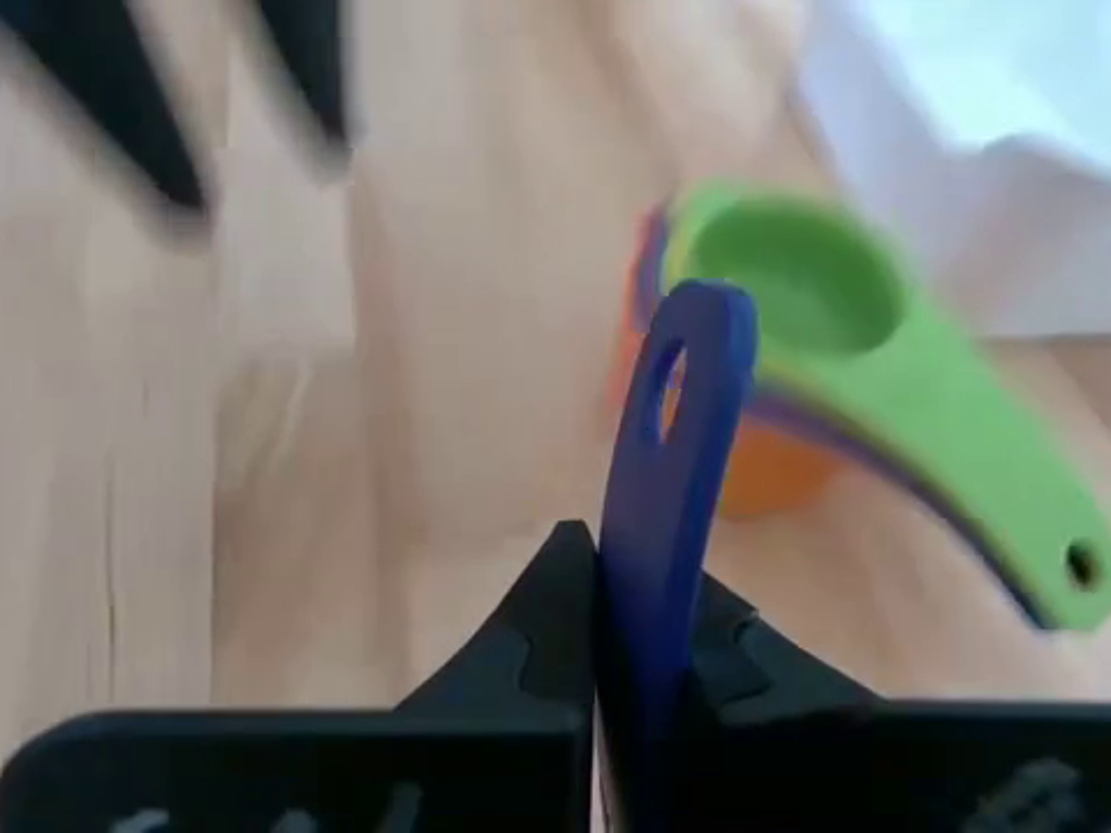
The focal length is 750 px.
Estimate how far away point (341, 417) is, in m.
0.24
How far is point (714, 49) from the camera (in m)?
0.39
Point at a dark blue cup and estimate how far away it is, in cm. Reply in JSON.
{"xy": [686, 406], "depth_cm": 7.5}
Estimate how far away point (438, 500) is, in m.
0.23
